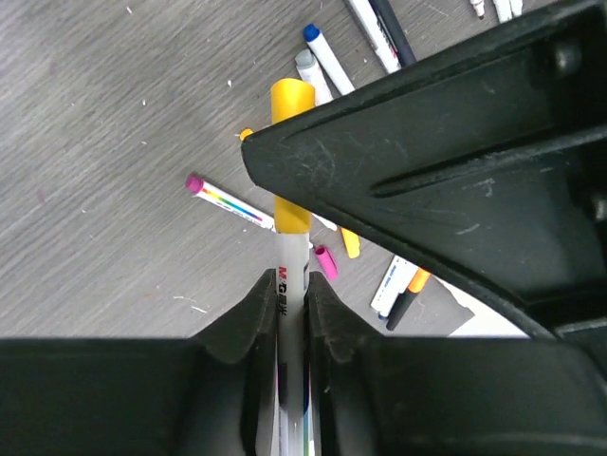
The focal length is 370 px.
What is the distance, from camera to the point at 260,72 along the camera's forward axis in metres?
0.22

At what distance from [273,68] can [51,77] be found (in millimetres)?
117

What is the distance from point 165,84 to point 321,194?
0.15 meters

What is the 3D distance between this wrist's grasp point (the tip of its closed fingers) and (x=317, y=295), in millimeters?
41

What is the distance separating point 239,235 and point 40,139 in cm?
14.2

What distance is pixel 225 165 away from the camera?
250 mm

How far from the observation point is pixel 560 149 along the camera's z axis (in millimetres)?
77

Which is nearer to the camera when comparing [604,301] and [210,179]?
[604,301]

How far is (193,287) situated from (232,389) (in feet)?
0.87

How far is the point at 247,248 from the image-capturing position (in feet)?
0.99

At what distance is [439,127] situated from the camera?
8.2 centimetres

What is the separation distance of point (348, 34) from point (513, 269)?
0.656 feet

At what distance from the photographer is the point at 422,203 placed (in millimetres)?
89

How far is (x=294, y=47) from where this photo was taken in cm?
22.3

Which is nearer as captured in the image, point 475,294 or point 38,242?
point 475,294

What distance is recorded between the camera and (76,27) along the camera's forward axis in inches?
6.77

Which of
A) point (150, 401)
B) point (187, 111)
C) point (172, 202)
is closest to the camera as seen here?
point (150, 401)

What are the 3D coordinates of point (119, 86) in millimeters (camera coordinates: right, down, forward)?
(-94, -76, 195)

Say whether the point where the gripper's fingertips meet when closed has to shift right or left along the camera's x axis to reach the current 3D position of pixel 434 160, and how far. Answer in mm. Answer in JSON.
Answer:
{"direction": "right", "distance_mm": 33}

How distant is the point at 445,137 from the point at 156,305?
0.27m

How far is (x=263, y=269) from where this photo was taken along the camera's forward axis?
327 millimetres

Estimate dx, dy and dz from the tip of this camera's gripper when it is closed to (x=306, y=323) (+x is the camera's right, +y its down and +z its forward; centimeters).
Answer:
(0.5, 1.0, -3.5)

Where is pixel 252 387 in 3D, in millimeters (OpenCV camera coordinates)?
(-7, 24, 58)

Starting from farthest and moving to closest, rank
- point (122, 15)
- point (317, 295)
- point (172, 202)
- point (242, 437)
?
point (172, 202) → point (122, 15) → point (317, 295) → point (242, 437)

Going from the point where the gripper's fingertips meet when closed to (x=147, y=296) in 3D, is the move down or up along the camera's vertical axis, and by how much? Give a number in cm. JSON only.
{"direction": "down", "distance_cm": 3.2}

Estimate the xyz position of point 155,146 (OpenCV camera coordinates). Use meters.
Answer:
(-0.085, -0.051, 0.221)
